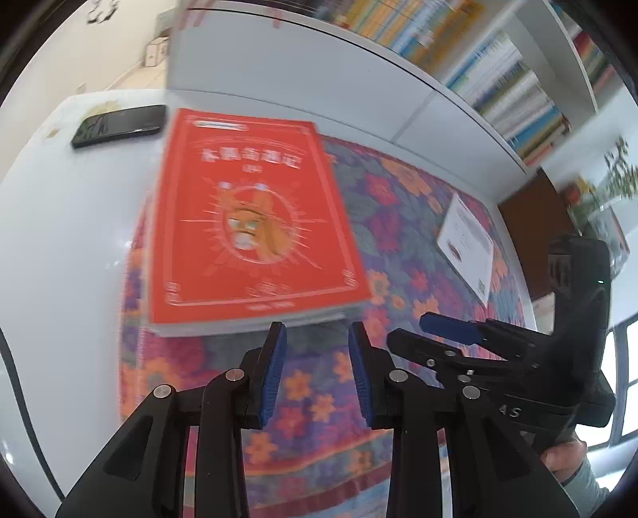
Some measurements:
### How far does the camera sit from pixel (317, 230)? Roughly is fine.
Approximately 8 in.

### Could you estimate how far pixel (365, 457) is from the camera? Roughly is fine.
Close to 7 in.

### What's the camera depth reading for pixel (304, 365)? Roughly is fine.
That's 8 in.

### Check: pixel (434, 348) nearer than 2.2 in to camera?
Nope

